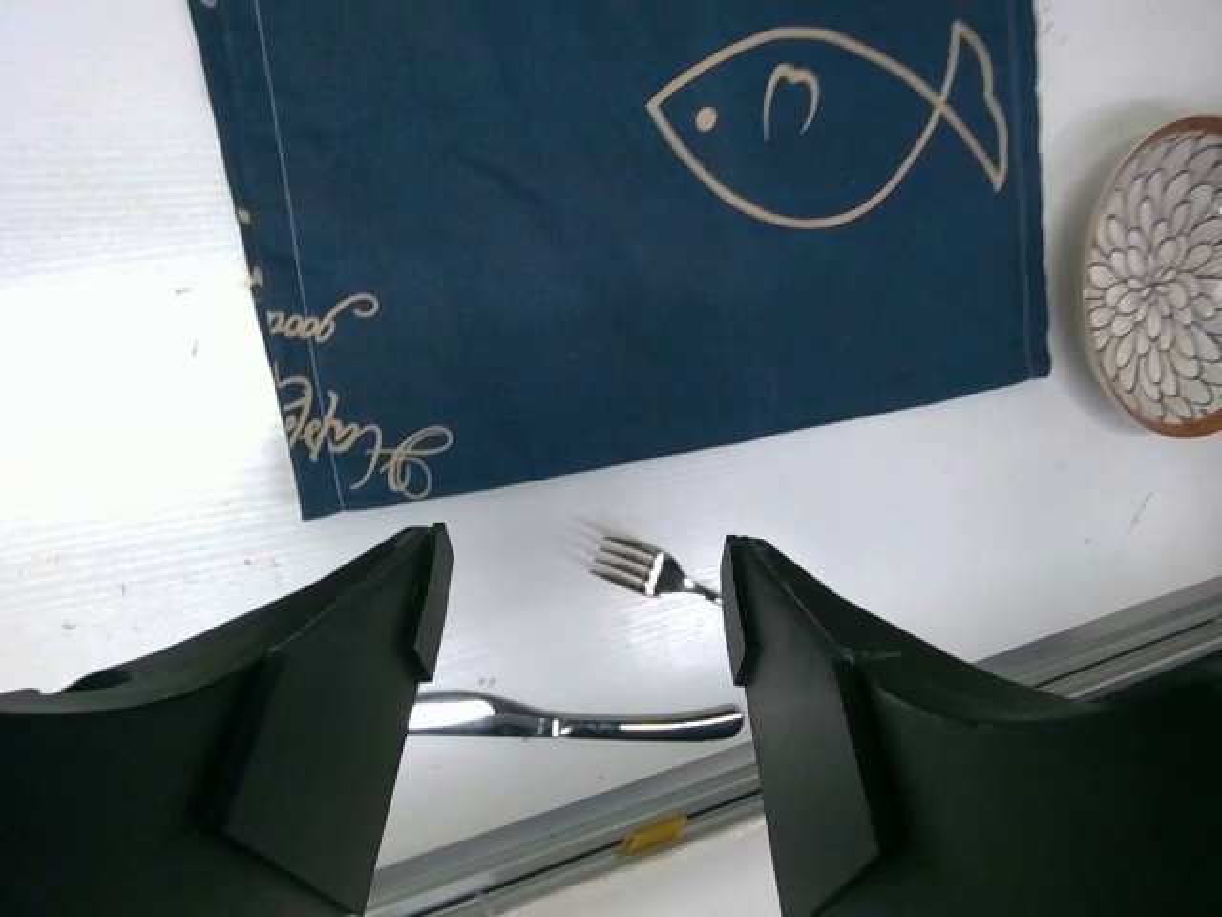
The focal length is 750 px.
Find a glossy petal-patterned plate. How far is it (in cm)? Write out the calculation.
Location: (1152, 285)
Edges: (1153, 134), (1153, 428)
Span in the image = 428 − 134 = 294 px
Actual span ≈ 18.6 cm
Depth = focal length × actual span ÷ span in the image = 750 × 18.6 ÷ 294 = 47.4 cm
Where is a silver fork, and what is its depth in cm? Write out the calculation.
Location: (642, 568)
Edges: (651, 597), (667, 552)
Span in the image = √((667 − 651)² + (597 − 552)²) = 48 px
Actual span ≈ 2.6 cm
Depth = focal length × actual span ÷ span in the image = 750 × 2.6 ÷ 48 = 40.6 cm
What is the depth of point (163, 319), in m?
0.324
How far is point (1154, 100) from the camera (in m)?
0.497
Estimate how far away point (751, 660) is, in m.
0.131
